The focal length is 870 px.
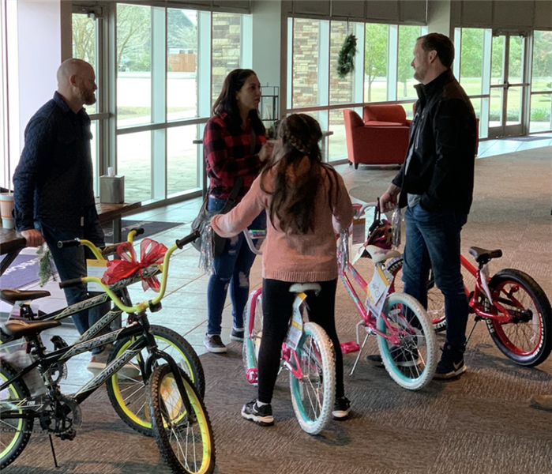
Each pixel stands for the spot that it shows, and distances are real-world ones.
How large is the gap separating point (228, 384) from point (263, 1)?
26.6 feet

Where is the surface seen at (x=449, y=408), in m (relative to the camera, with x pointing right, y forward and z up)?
(0.75, 3.76, -0.74)

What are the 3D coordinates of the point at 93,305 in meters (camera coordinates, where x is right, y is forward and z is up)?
(-0.69, 3.29, -0.26)

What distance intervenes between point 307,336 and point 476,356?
142 centimetres

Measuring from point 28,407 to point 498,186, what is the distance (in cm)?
908

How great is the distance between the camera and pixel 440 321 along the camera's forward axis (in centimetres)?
473

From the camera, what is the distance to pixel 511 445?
133 inches

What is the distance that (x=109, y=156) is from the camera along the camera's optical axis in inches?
350

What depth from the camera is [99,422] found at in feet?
11.6

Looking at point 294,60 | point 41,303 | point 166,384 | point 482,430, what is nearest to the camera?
point 166,384

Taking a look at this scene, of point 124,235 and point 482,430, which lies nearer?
point 482,430

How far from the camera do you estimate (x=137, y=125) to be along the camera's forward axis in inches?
368

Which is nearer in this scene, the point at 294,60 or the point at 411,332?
the point at 411,332

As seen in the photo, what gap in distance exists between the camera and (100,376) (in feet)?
10.1

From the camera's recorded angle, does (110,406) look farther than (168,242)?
No

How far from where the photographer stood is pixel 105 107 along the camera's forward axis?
878 cm

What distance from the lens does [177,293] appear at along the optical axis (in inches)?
231

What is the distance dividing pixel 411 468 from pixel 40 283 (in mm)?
2030

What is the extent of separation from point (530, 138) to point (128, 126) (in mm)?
11954

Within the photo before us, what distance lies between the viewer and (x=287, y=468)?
315 cm

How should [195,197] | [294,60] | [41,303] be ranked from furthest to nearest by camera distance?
[294,60]
[195,197]
[41,303]

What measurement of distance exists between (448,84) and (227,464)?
1.91 meters

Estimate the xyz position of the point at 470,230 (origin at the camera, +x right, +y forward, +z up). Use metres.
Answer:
(1.82, 8.15, 0.06)
